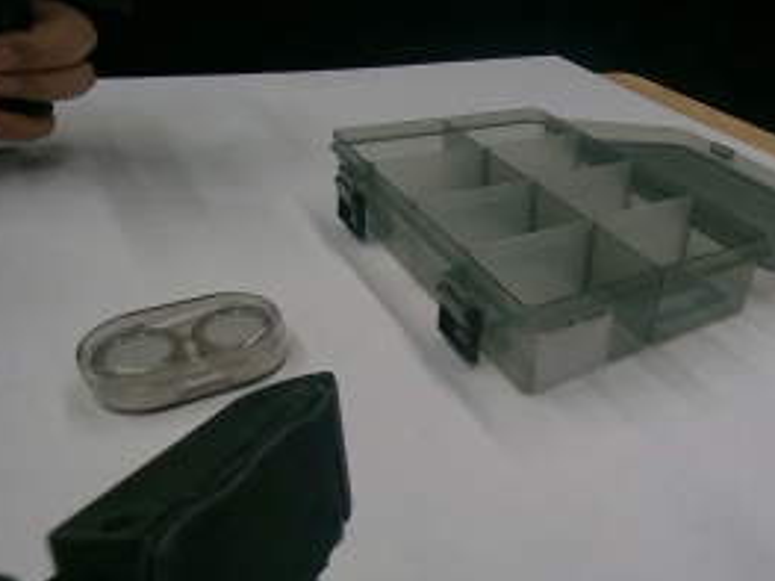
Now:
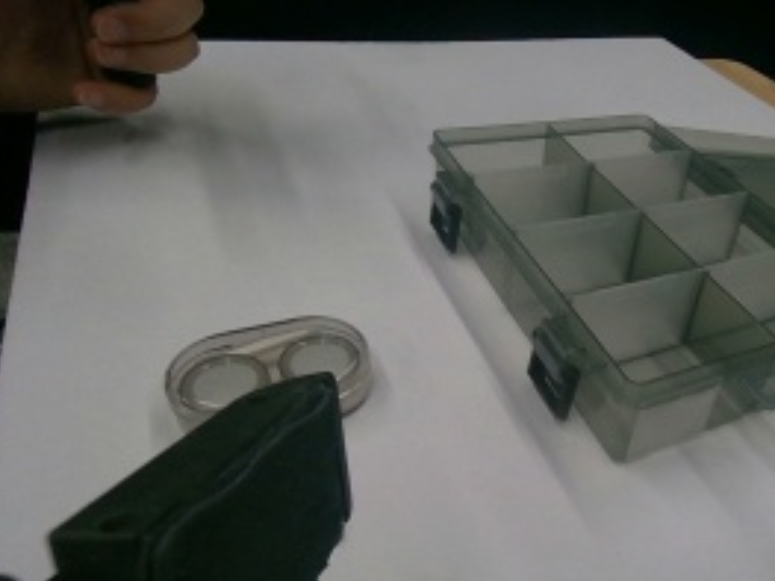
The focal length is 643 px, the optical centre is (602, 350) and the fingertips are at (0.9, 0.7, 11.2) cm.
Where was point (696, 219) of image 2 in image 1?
[587, 185]
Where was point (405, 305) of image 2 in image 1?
[317, 285]
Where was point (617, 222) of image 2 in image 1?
[512, 191]
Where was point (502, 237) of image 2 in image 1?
[403, 211]
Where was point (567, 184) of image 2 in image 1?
[465, 167]
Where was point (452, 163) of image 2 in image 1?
[353, 156]
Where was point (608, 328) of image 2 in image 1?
[508, 275]
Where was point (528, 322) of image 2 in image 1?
[434, 283]
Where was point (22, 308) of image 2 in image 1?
out of view
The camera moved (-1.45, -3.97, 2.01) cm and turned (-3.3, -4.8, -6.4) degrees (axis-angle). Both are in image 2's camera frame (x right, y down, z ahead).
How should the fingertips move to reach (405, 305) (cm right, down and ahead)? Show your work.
Same point in image 1: (317, 285)
Lens distortion: small
Without the rotation = (317, 285) rotated by (3.3, 4.8, 6.4) degrees = (388, 222)
Shift in y = 222 − 305 = -83 px
Pixels from centre = 222 − 350 = -128 px
Depth = (focal length × move down − pixels from centre × move ahead) ÷ shift = (643 × (-3.97) − (-128) × 2.01) ÷ (-83) = (-2552.71 − (-257.28)) ÷ (-83) = -2295.43 ÷ (-83) = 27.7 cm
Right of the camera = (x − centre x) × depth ÷ focal length = (405 − 602) × 27.7 ÷ 643 = -8.5 cm
Down from the camera = (y − centre y) × depth ÷ focal length = (305 − 350) × 27.7 ÷ 643 = -1.9 cm
From the fingertips = (right, down, depth) − fingertips = (-8.5, -1.9, 27.7) − (0.9, 0.7, 11.2) = (-9.4, -2.6, 16.5) cm
Would the fingertips close on that exact spot? no
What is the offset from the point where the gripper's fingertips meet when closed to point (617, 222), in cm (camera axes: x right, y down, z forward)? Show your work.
Same point in image 1: (512, 191)
Lens distortion: small
Without the rotation = (512, 191) rotated by (3.3, 4.8, 6.4) degrees = (586, 146)
Shift in y = 146 − 222 = -76 px
Pixels from centre = 146 − 350 = -204 px
Depth = (focal length × move down − pixels from centre × move ahead) ÷ shift = (643 × (-3.97) − (-204) × 2.01) ÷ (-76) = (-2552.71 − (-410.04)) ÷ (-76) = -2142.67 ÷ (-76) = 28.2 cm
Right of the camera = (x − centre x) × depth ÷ focal length = (617 − 602) × 28.2 ÷ 643 = 0.7 cm
Down from the camera = (y − centre y) × depth ÷ focal length = (222 − 350) × 28.2 ÷ 643 = -5.6 cm
From the fingertips = (right, down, depth) − fingertips = (0.7, -5.6, 28.2) − (0.9, 0.7, 11.2) = (-0.2, -6.3, 17.0) cm
Would the fingertips close on that exact spot? no
